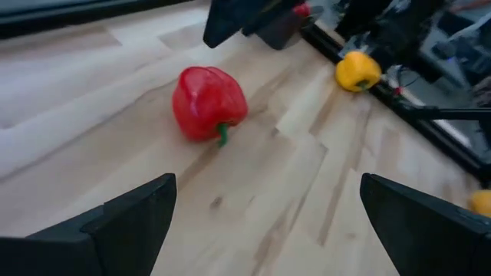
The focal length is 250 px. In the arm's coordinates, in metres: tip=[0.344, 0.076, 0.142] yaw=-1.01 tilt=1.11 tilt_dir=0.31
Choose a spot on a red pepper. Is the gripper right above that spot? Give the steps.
Red pepper: at (210, 108)
Spot straight below the gripper: (182, 263)
Gap right in the picture: about -0.010 m, ignoring height (the point only appears right of the landing spot because of the viewpoint)
Gap up in the picture: about 0.127 m
Picture right, in the arm's axes = (cos(yaw), sin(yaw)) = (cos(-1.01), sin(-1.01)) = (0.532, -0.847)
Picture up, in the arm's axes = (-sin(yaw), cos(yaw)) = (0.847, 0.532)
Move = gap right * picture right + gap up * picture up = -0.010 * (0.532, -0.847) + 0.127 * (0.847, 0.532) = (0.102, 0.076) m
Target = tip + move = (0.344, 0.076) + (0.102, 0.076) = (0.446, 0.152) m
Length of the move = sqrt(0.102^2 + 0.076^2) = 0.127 m
Lined up (within 0.02 m)? 0.127 >= 0.02, so no
